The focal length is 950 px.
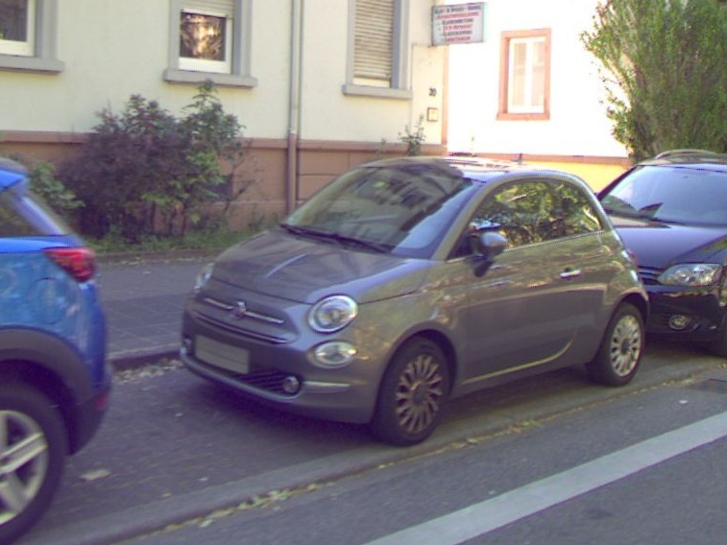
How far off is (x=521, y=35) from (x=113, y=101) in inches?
514

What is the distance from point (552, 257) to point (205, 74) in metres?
6.39

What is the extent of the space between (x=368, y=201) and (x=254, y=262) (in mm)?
909

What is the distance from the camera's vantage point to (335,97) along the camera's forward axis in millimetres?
13510

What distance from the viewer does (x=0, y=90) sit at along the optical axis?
9964mm

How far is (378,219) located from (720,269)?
3394mm

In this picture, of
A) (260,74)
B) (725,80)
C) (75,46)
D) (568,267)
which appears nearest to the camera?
(568,267)

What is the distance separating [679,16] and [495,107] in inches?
200

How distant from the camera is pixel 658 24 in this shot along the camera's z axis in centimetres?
1851

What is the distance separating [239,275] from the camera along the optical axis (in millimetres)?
5503

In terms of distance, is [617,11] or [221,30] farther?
[617,11]

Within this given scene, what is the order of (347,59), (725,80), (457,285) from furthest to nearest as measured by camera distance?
1. (725,80)
2. (347,59)
3. (457,285)

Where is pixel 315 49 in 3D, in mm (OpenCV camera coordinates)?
(-679, -2993, 13106)

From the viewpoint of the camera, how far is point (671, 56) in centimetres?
1867

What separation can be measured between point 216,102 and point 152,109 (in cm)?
175

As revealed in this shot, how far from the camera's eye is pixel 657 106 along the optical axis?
62.1ft

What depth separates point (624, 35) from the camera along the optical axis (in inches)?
776

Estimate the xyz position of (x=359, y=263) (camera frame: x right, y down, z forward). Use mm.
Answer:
(-32, -54, 5292)

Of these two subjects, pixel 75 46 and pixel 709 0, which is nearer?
pixel 75 46

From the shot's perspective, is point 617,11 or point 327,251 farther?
point 617,11

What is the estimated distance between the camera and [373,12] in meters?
14.2

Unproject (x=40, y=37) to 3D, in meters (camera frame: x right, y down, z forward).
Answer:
(-3.64, -2.53, 10.25)

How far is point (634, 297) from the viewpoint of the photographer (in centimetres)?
731
